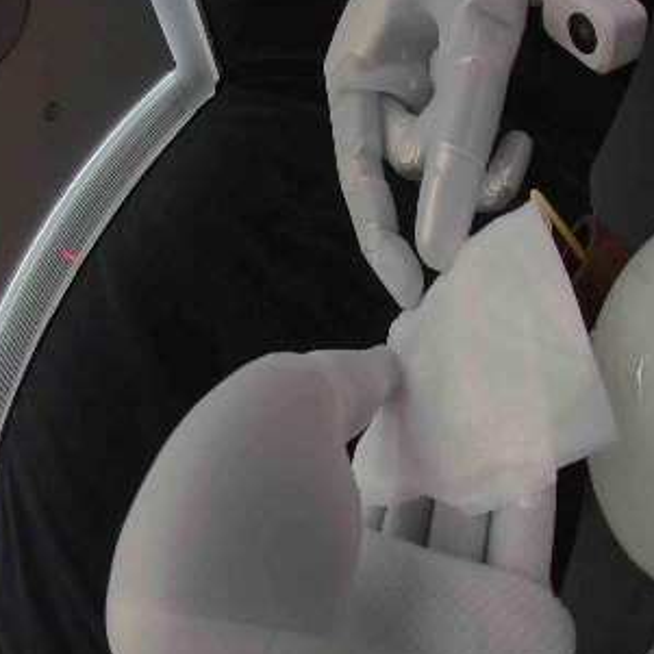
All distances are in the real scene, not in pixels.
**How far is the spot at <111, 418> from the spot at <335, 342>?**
Around 67.7 centimeters

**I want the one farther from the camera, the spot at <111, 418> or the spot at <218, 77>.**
The spot at <218, 77>

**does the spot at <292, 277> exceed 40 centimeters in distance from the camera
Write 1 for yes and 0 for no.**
1

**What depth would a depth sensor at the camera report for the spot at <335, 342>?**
Around 70.0 centimeters

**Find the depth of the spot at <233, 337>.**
Around 75.0 centimeters

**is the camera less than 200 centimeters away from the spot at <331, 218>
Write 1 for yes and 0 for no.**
1

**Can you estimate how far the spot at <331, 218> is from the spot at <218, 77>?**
Around 106.1 centimeters

